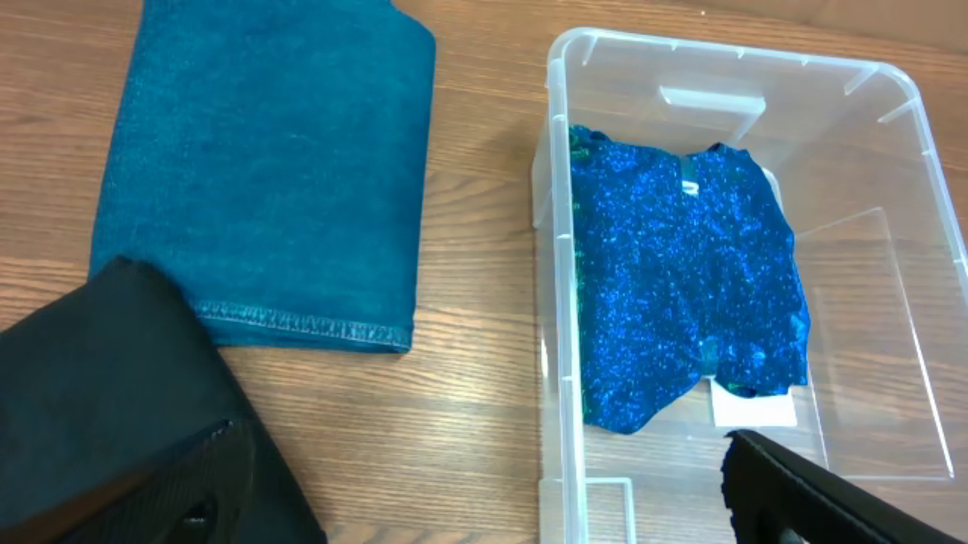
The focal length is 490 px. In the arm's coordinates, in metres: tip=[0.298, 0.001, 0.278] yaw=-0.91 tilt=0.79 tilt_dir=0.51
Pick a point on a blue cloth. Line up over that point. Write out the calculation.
Blue cloth: at (681, 272)
Spot straight below the gripper: (426, 438)
Gap right in the image ≈ 0.186 m
Gap up in the image ≈ 0.122 m
Image right, in the arm's axes = (cos(yaw), sin(yaw)) = (cos(-0.91), sin(-0.91)) = (0.614, -0.790)
Image up, in the arm's axes = (-sin(yaw), cos(yaw)) = (0.790, 0.614)
Move = gap right × image right + gap up × image up = 0.186 × (0.614, -0.790) + 0.122 × (0.790, 0.614) = (0.211, -0.072) m
Target = tip + move = (0.298, 0.001) + (0.211, -0.072) = (0.509, -0.071) m
Length of the move = √(0.211² + (-0.072)²) = 0.223 m
Lined up before the move (within 0.02 m)? 0.223 ≥ 0.02, so no
